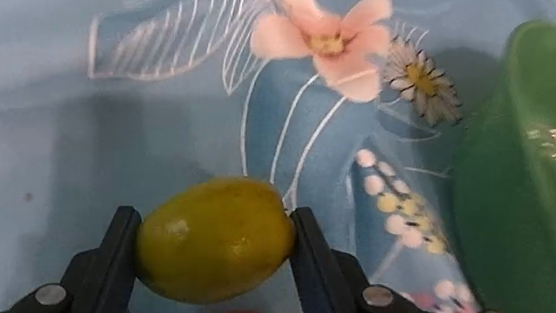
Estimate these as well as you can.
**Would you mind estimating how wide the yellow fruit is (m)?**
~0.043 metres

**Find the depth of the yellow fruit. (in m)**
~0.097 metres

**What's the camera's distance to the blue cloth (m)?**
~0.194 metres

